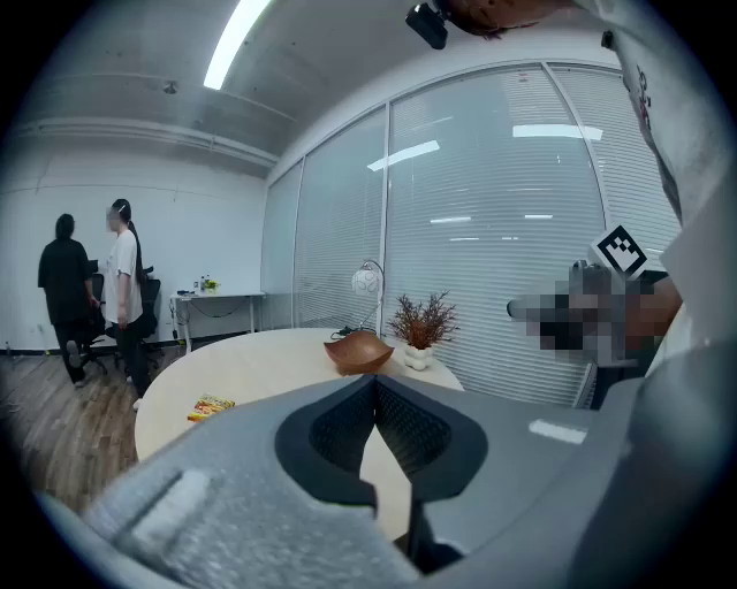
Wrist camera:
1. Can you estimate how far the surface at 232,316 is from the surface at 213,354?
I get 2.110 m.
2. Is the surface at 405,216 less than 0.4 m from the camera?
nope
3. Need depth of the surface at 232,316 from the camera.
About 2.117 m from the camera.
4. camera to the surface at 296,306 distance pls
I'd estimate 1.672 m.
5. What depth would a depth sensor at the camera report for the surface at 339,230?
Roughly 1.272 m.
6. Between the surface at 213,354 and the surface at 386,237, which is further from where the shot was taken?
The surface at 386,237, it's more distant.
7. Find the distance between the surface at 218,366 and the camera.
Depth: 0.457 m.
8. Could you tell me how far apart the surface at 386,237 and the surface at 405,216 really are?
~0.166 m
